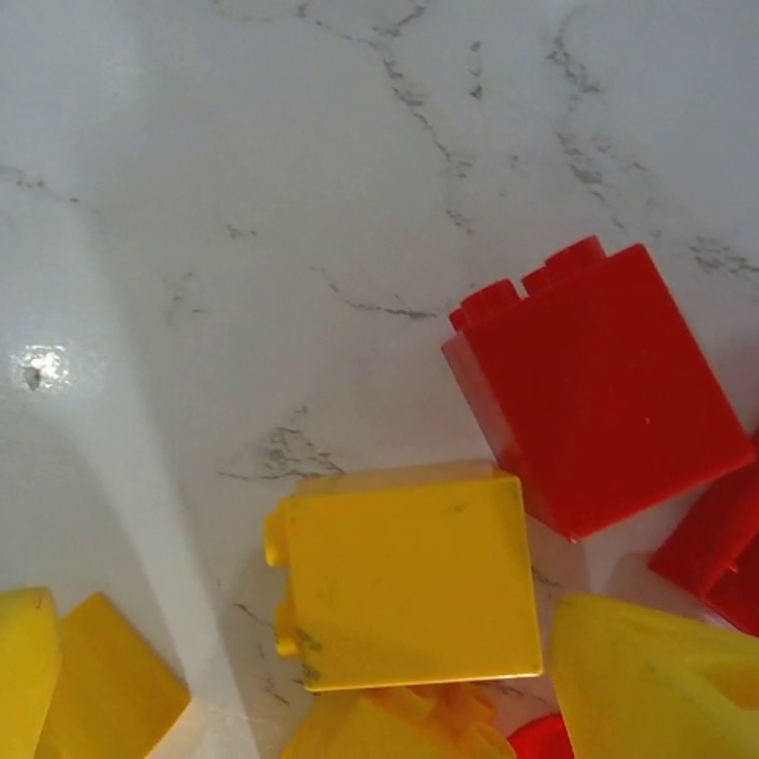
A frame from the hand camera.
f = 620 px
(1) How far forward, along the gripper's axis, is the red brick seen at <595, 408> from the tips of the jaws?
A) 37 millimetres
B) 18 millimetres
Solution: B
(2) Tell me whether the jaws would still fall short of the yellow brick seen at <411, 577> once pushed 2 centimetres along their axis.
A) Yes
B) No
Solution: B
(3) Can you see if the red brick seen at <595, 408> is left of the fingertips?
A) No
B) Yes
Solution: A
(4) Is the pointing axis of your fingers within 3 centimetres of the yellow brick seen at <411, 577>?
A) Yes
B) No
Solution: A
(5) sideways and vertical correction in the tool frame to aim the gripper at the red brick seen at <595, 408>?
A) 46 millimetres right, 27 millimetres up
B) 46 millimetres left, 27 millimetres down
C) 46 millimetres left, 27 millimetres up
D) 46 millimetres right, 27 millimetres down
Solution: A
